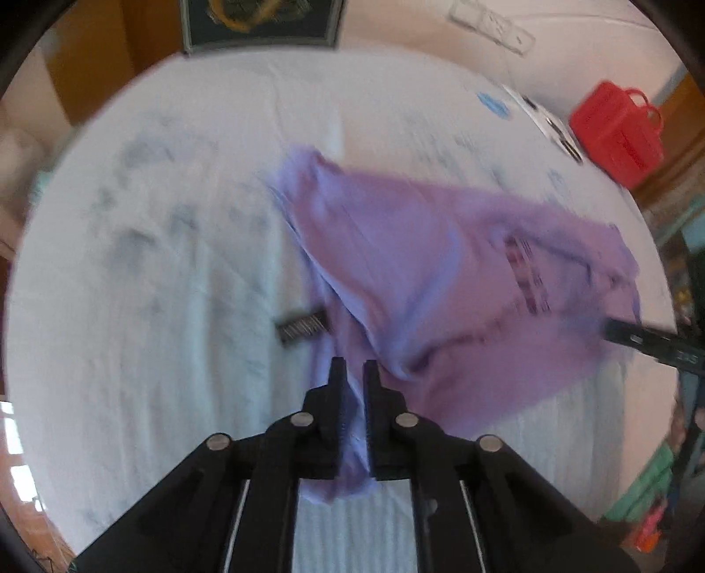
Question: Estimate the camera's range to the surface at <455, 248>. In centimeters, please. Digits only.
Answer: 17.3

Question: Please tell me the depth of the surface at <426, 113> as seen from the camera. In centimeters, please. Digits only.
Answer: 28.2

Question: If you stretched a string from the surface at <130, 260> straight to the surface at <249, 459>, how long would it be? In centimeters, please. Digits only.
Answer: 19.7

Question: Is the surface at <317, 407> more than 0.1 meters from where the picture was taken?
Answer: No

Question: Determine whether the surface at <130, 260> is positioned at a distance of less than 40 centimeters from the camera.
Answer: Yes

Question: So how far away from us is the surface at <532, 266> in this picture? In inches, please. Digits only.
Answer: 7.9

